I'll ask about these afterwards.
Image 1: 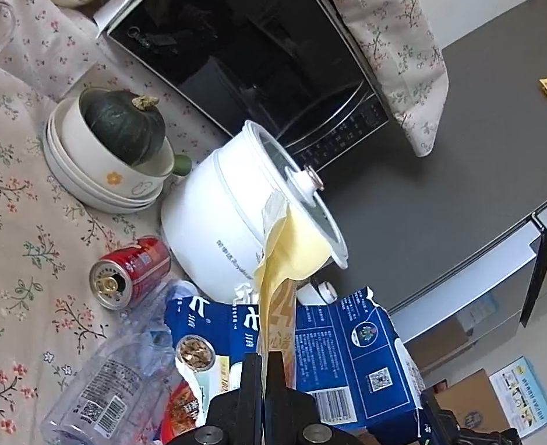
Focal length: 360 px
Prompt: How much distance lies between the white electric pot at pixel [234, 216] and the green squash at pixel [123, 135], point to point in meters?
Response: Somewhere around 0.157 m.

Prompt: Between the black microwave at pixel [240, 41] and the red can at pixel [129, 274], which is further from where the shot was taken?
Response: It's the black microwave.

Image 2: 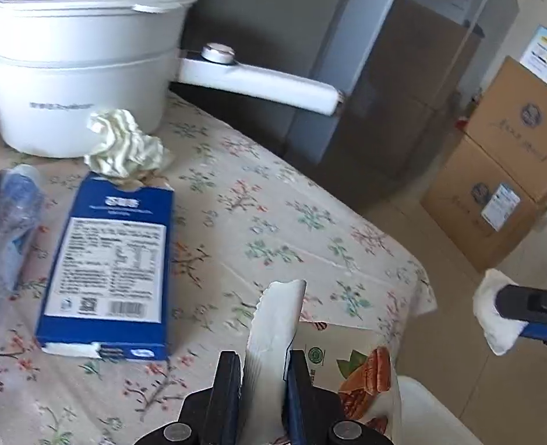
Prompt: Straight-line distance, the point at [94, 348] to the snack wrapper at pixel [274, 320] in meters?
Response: Roughly 0.143 m.

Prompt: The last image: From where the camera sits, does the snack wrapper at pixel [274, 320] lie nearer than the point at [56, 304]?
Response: Yep

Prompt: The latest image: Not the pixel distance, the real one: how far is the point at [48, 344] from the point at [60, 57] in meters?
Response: approx 0.241 m

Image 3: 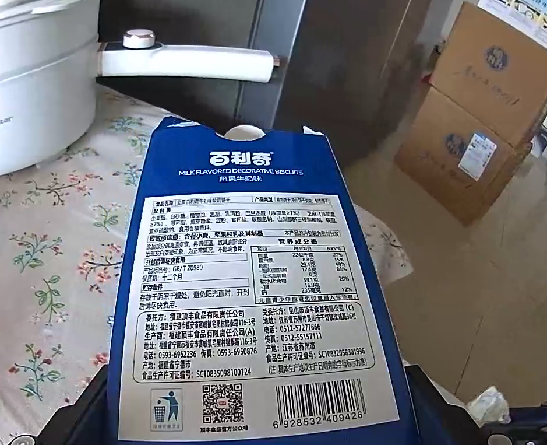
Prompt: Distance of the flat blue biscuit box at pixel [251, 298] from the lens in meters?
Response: Roughly 0.112 m from the viewpoint.

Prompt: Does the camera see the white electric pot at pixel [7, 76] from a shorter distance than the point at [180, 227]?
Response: Nope

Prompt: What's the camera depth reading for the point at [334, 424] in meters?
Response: Roughly 0.087 m from the viewpoint.

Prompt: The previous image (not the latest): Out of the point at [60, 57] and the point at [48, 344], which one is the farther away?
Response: The point at [60, 57] lies farther out.

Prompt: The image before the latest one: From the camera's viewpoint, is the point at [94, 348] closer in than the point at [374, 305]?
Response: Yep

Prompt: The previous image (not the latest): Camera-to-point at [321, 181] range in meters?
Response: Depth: 0.623 m.

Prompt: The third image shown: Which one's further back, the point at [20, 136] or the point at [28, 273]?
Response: The farther one is the point at [20, 136].

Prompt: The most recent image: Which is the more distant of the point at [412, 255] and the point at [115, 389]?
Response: My answer is the point at [412, 255].

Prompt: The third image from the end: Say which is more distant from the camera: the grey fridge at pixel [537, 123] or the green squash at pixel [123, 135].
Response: That would be the grey fridge.

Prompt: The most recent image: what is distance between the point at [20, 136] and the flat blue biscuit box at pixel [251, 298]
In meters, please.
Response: My estimate is 0.308 m.

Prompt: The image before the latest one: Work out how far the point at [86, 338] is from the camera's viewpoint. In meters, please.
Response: Somewhere near 0.193 m.

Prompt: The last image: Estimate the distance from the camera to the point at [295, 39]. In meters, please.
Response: Looks like 0.436 m.

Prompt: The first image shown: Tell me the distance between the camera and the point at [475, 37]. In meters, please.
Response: 0.821 m from the camera.

